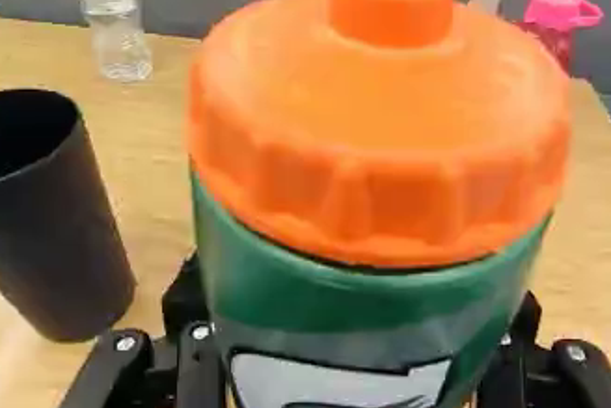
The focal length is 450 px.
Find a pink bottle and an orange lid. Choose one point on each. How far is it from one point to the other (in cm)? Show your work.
Pink bottle: at (554, 13), depth ≈ 43.4 cm
Orange lid: at (380, 125), depth ≈ 5.9 cm
Difference across the image ≈ 23.4 cm
Depth difference = 43.4 − 5.9 = 37.5 cm
Distance = √(difference across the image² + depth difference²) = √(23.4² + 37.5²) = 44.2 cm
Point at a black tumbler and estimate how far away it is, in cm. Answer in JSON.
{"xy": [69, 280], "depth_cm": 28.5}
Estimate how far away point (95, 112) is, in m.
0.54
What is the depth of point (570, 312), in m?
0.36
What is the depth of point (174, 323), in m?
0.12
